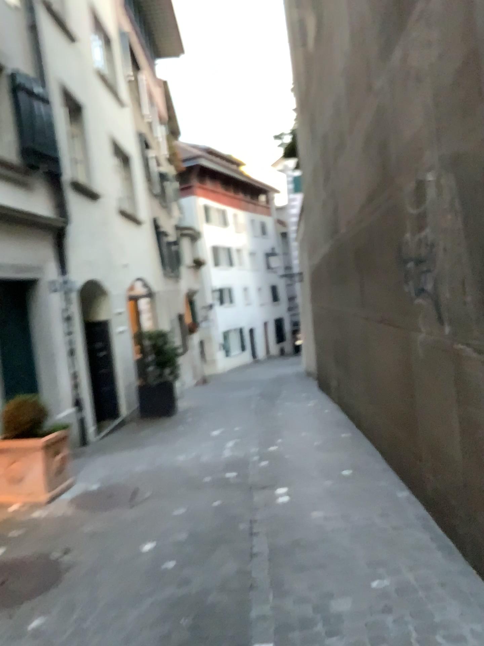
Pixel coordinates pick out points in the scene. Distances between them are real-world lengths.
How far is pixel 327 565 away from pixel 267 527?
0.71 meters

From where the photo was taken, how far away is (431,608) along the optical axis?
7.90ft

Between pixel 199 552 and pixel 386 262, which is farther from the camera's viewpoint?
pixel 386 262

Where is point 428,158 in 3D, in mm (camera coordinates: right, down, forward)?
(937, -783, 2709)

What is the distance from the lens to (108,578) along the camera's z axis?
10.2 ft

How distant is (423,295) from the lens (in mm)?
3008

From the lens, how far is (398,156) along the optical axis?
329 centimetres

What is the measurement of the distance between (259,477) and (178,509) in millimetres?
882

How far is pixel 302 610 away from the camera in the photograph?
8.39 feet

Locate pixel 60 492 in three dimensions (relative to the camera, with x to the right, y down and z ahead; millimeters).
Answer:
(-1621, 1581, 4875)

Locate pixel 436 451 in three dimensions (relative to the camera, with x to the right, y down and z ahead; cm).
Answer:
(110, 76, 305)

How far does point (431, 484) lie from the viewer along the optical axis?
3221 millimetres

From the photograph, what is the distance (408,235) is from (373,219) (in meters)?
1.00

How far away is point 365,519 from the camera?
3.52 meters

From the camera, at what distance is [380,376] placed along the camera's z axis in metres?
4.40

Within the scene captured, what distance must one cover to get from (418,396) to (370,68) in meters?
2.35

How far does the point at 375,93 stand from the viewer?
376cm

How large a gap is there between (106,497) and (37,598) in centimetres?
166

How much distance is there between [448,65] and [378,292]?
2.12m
